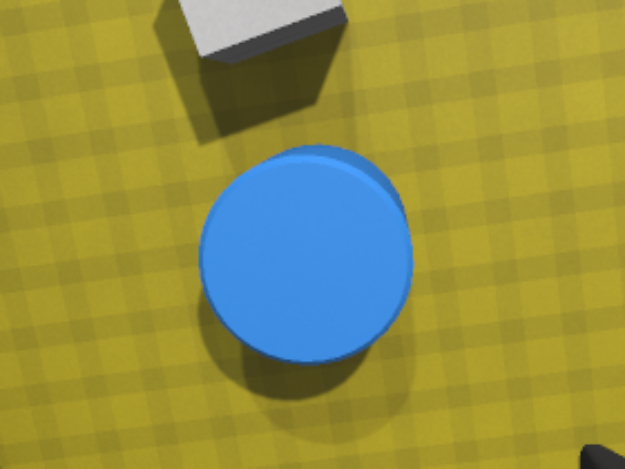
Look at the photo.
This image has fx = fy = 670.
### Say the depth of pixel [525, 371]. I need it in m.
0.131 meters

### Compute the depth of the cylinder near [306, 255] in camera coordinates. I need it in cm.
10.5 centimeters

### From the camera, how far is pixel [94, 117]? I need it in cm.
12.9 centimeters

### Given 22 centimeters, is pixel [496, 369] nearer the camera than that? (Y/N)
Y

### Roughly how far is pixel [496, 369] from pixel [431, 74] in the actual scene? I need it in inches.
2.3 inches

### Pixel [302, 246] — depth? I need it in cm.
10.5 centimeters

